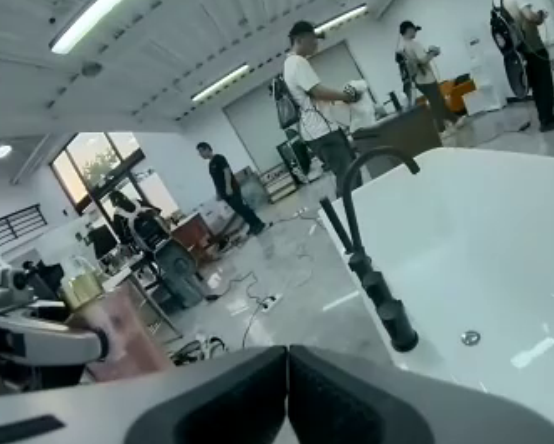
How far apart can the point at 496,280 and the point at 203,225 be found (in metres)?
3.932

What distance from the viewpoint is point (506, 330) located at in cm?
62.1

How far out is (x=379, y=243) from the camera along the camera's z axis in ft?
3.977

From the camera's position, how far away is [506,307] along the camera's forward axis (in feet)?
2.243

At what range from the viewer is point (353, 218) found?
0.615 metres

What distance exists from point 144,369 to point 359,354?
1.089m

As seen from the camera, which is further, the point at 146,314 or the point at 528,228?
the point at 146,314

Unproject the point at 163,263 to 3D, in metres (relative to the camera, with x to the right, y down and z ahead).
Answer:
(-1.262, 0.458, 2.674)

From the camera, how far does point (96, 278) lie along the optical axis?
7.66 inches

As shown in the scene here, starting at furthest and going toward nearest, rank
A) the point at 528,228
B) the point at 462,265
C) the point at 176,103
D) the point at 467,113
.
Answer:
the point at 176,103 > the point at 467,113 > the point at 462,265 > the point at 528,228

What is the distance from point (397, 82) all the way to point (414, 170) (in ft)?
17.668

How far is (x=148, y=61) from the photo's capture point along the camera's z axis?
2.936 metres

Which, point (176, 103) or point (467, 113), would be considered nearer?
point (467, 113)

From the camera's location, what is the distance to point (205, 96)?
14.520 feet

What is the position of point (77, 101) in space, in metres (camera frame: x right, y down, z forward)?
(-2.613, -1.566, 2.685)

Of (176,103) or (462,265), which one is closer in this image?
(462,265)

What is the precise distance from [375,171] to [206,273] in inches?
98.46

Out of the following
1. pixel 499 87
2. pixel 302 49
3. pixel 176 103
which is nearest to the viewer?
pixel 302 49

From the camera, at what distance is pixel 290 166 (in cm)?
475.2

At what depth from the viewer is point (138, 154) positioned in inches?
178.68

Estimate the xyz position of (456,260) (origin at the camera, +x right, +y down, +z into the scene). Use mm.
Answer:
(844, 181, 1025)

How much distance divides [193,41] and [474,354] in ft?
14.058

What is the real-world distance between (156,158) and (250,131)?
1.873 meters
